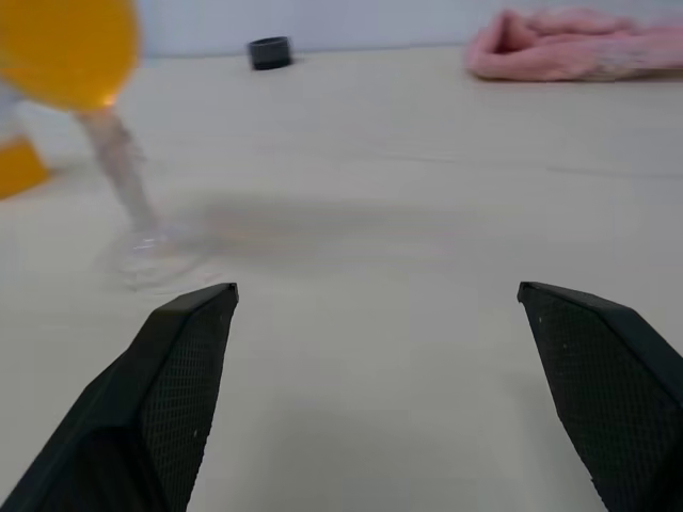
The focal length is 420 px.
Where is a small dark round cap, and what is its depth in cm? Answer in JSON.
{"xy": [271, 53], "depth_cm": 60.0}
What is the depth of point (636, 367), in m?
0.07
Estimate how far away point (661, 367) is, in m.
0.06
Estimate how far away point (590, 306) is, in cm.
7.6
